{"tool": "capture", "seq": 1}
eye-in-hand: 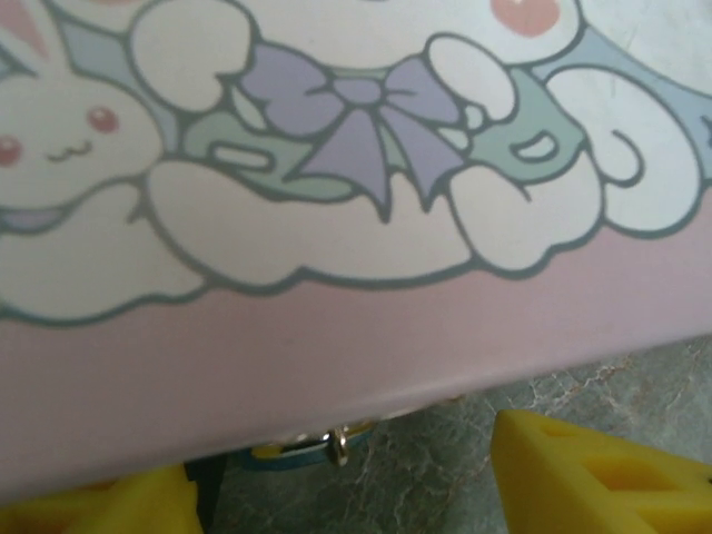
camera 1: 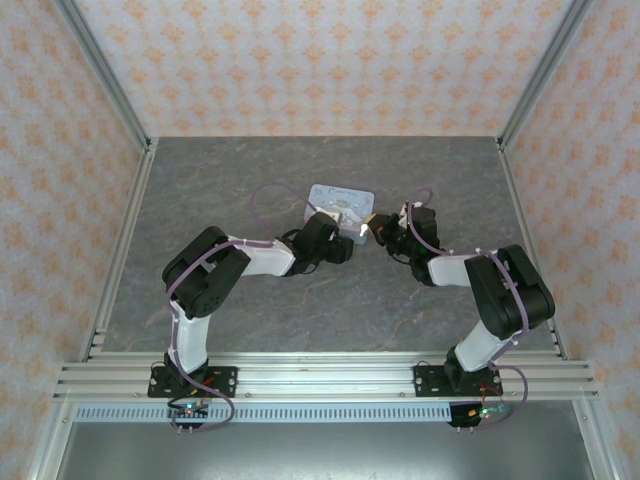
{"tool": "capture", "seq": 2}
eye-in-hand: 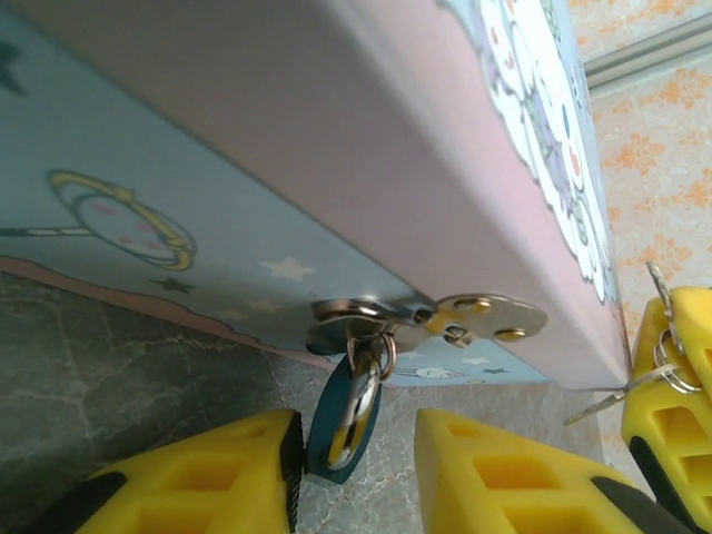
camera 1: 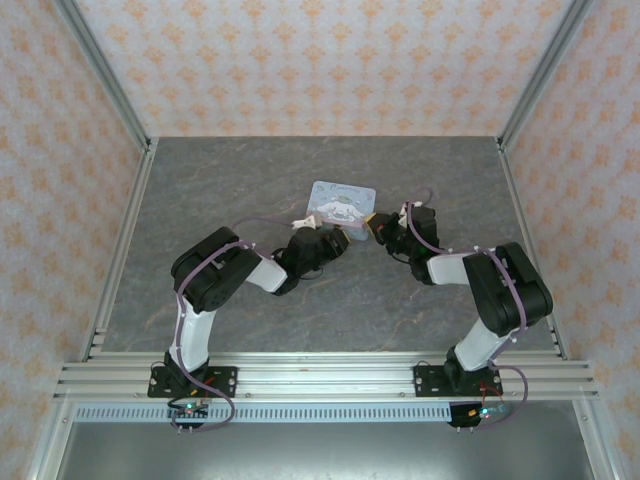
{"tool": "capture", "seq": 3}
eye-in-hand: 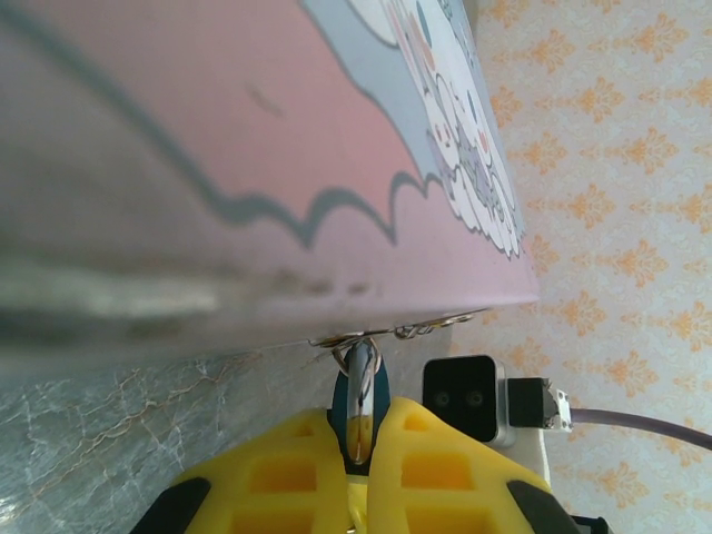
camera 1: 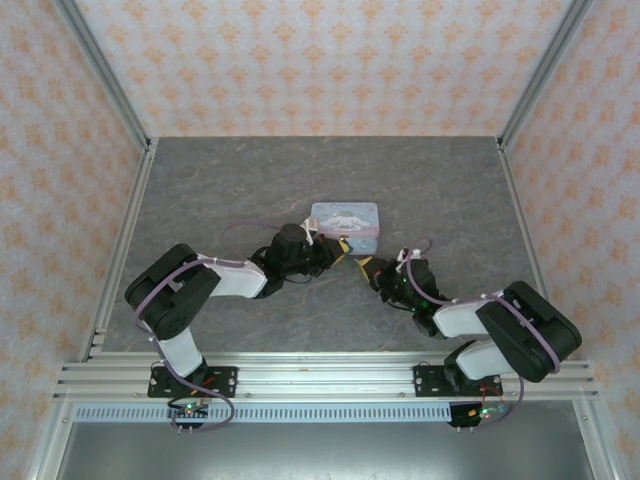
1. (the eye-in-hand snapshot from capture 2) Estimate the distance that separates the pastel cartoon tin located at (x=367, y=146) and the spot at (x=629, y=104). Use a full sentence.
Between the pastel cartoon tin located at (x=367, y=146) and the spot at (x=629, y=104), the distance is 70.7cm.
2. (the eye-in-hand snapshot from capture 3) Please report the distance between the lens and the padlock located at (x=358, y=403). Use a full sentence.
The padlock located at (x=358, y=403) is at a depth of 7.7cm.
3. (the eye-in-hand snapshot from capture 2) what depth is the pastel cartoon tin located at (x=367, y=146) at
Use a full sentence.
The pastel cartoon tin located at (x=367, y=146) has a depth from the camera of 3.7cm.
